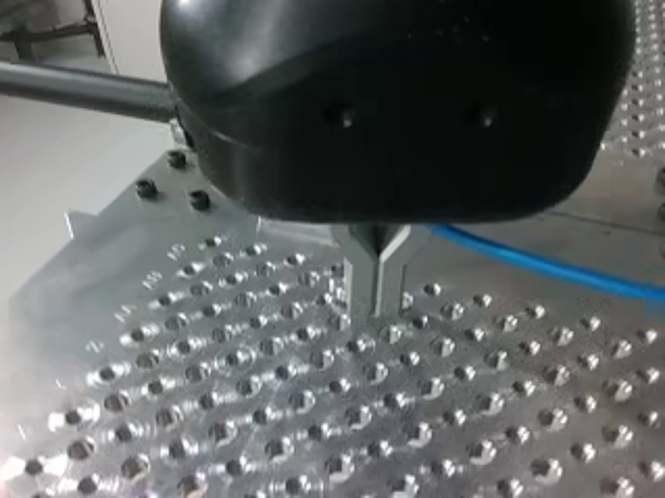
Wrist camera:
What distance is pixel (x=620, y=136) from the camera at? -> approx. 353 mm
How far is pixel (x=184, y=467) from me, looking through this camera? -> approx. 196 mm
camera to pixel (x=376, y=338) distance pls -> approx. 238 mm
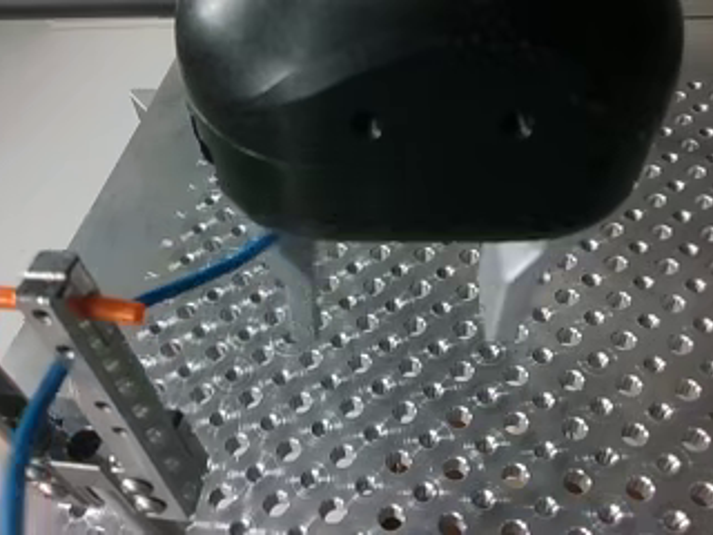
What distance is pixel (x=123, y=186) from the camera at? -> approx. 356 mm
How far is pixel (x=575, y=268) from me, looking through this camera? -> approx. 288 mm
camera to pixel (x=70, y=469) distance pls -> approx. 113 mm
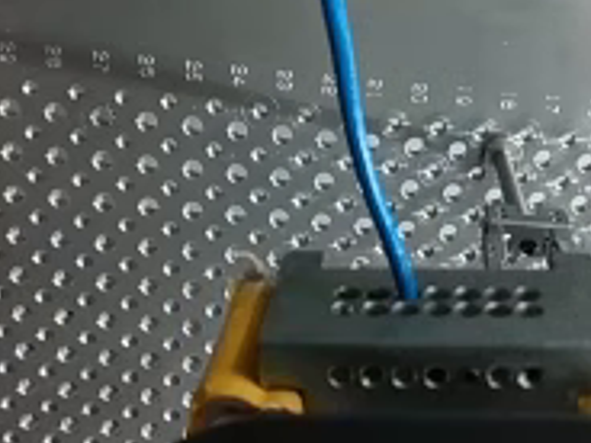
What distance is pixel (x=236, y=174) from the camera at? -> approx. 455 mm
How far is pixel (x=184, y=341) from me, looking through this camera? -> approx. 484 mm
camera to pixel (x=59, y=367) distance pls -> approx. 497 mm
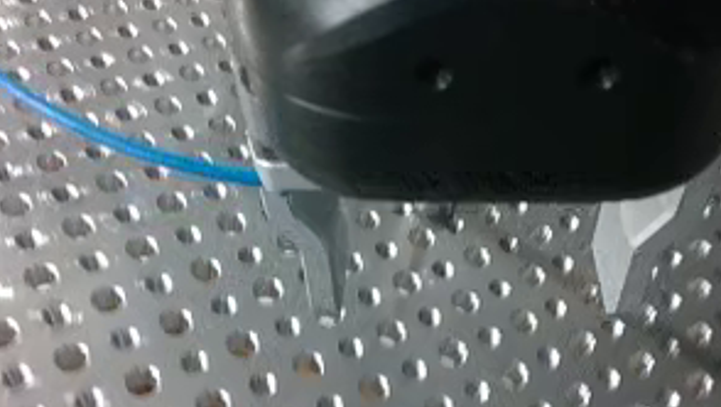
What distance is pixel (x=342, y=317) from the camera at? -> approx. 227 mm
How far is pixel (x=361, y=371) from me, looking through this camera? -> approx. 217 mm
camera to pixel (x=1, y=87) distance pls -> approx. 266 mm
